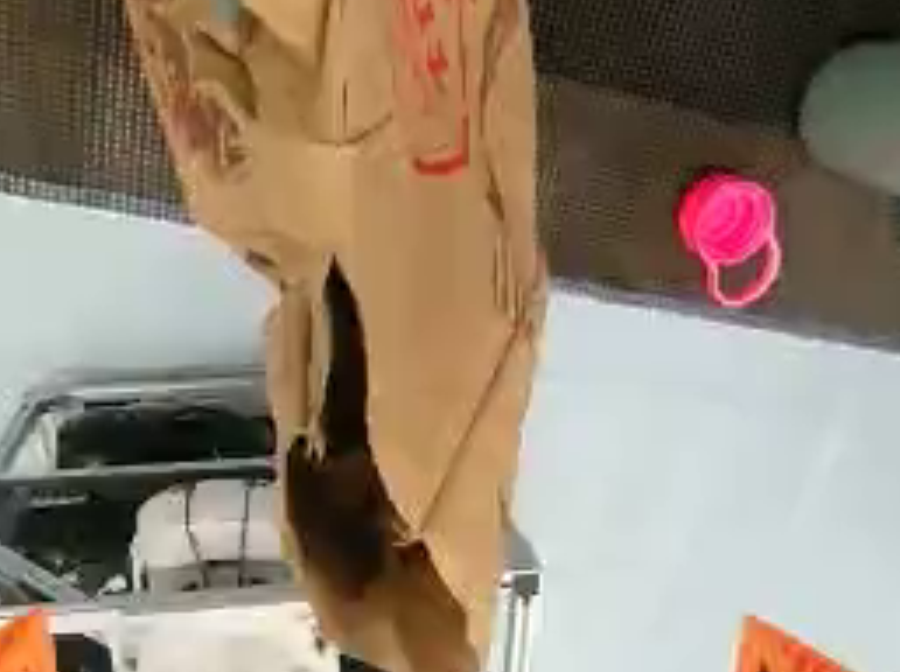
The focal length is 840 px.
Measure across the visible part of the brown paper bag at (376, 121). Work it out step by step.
Real size ≈ 17.9 cm
Edge pixels: (173, 143), (535, 104)
Size in pixels = √((535 − 173)² + (143 − 104)²) = 364 px
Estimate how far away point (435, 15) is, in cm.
32.8
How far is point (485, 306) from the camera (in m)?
0.29
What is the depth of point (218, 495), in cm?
80.4
